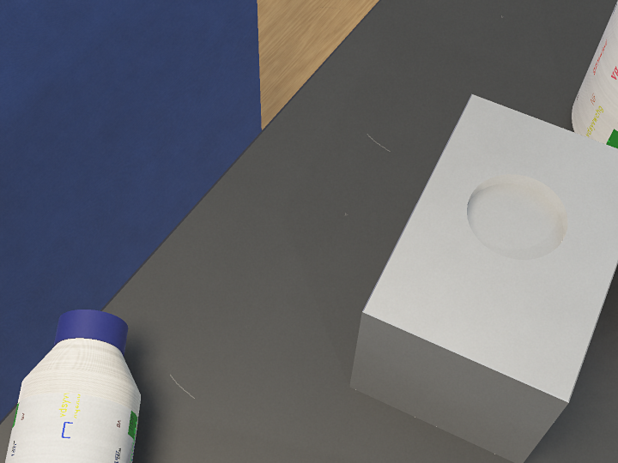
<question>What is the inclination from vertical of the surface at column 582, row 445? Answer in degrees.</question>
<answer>90°</answer>
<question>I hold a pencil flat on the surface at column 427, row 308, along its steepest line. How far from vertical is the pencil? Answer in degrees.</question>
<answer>90°</answer>
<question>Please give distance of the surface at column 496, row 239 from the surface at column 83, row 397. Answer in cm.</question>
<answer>17.7 centimeters</answer>
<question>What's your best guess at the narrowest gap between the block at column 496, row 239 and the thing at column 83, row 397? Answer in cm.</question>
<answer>9.1 centimeters</answer>
